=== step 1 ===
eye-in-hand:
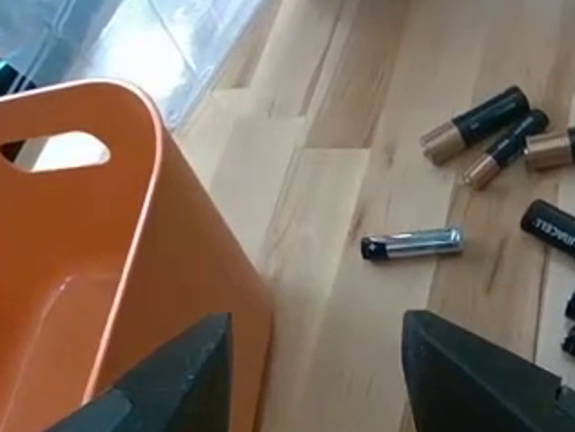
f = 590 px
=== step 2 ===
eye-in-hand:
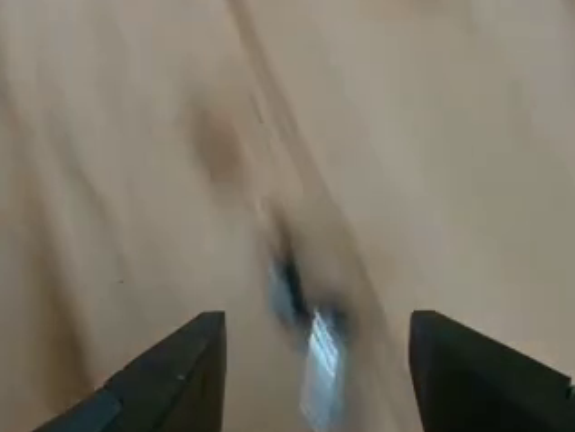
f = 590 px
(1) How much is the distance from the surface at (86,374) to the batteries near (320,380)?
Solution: ~8.2 centimeters.
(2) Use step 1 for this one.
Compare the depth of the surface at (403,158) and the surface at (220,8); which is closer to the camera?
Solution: The surface at (403,158).
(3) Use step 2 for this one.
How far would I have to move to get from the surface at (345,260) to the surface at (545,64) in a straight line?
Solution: ~12.0 centimeters.
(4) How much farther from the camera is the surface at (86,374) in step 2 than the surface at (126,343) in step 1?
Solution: 4.6 centimeters.
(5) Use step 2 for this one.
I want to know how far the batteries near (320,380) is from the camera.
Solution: ~20.5 centimeters.
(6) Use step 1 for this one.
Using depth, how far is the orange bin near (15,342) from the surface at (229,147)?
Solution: ~16.4 centimeters.
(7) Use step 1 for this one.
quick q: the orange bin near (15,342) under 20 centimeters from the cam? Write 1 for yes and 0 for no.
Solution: 0
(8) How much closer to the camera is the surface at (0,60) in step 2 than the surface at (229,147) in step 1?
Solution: 10.6 centimeters.
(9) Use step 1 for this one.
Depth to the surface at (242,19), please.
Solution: ~39.0 centimeters.
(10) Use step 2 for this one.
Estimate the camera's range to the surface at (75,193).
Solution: ~22.2 centimeters.
